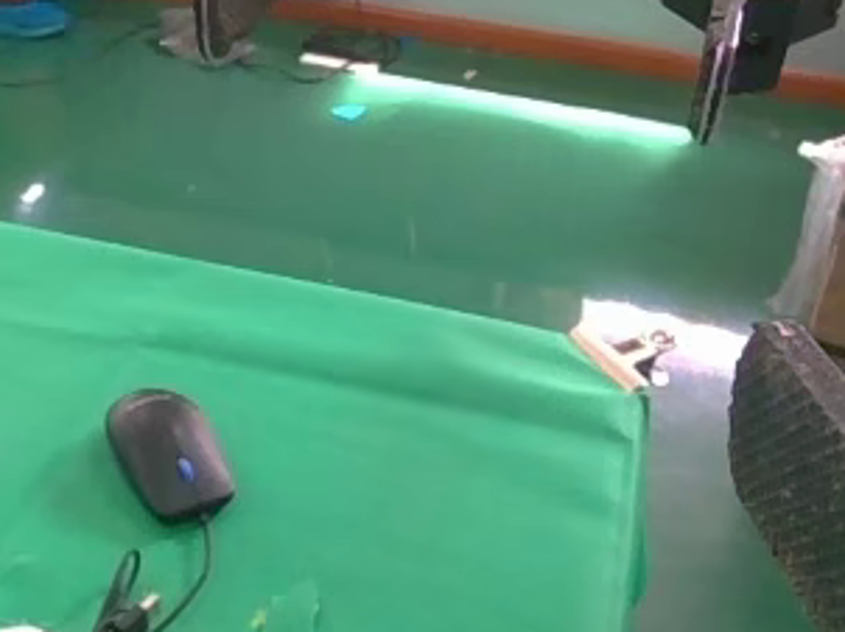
- Confirm or deny: the mouse at pixel <163, 437> is wider than 10 cm. Return a boolean.
= False
- Need depth of the mouse at pixel <163, 437> from the camera. [centimetres] Leave out the unit.
= 73
